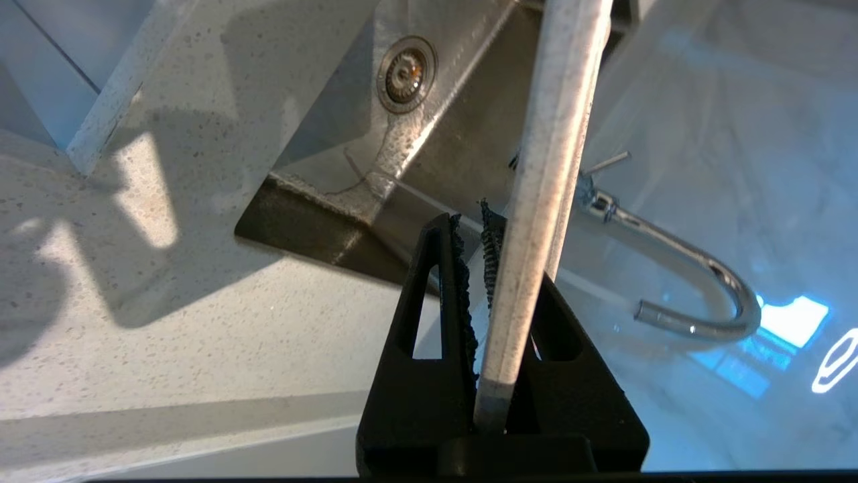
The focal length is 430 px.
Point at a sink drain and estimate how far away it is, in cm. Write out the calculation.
Pixel: (406, 69)
Opposite edges: (396, 113), (415, 36)
Size in the image = √((415 − 396)² + (113 − 36)²) = 79 px
Real size ≈ 11.4 cm
Distance from the camera = focal length × real size ÷ size in the image = 430 × 11.4 ÷ 79 = 62.1 cm
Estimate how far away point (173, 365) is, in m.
0.355
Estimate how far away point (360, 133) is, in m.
0.656
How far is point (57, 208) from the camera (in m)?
0.237
